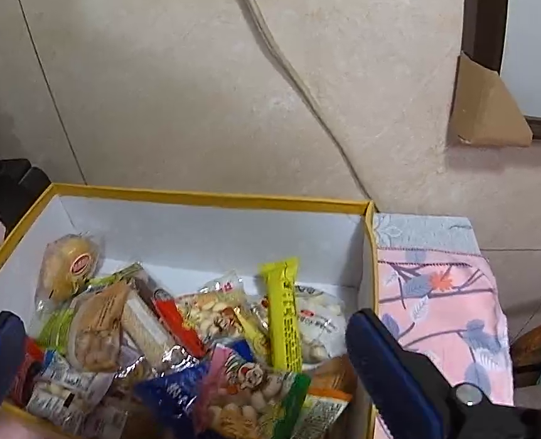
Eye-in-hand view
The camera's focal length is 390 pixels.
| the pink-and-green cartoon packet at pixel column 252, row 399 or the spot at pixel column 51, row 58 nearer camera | the pink-and-green cartoon packet at pixel column 252, row 399 |
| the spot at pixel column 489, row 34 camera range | 28.8 centimeters |
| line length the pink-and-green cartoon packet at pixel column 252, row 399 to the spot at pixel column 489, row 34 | 36.4 centimeters |
